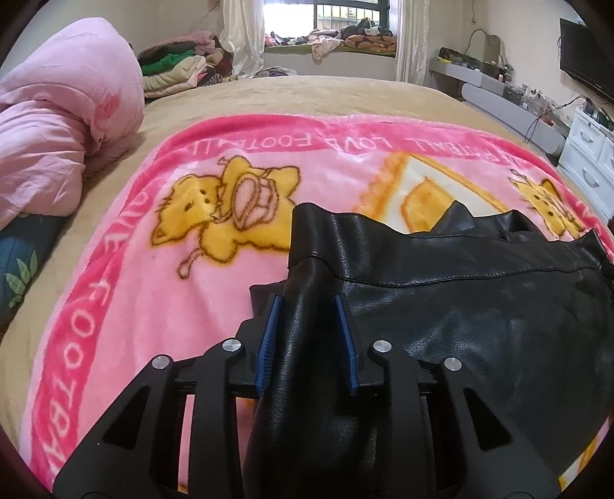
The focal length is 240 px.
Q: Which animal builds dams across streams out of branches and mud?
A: Beavers build dams across streams out of branches and mud.
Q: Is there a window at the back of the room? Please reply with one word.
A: Yes
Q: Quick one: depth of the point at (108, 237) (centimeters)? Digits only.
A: 23.8
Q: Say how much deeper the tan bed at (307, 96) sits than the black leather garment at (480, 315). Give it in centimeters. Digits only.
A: 59.9
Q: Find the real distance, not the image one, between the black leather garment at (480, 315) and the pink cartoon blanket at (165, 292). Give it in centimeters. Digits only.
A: 24.6
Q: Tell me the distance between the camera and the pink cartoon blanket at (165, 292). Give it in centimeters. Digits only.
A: 18.5
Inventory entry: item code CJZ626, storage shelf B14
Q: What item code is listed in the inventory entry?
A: The item code listed is CJZ626.
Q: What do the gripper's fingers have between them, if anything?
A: A shiny black leather-like garment
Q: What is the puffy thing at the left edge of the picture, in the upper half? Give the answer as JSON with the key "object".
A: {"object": "bunched-up pink comforter"}
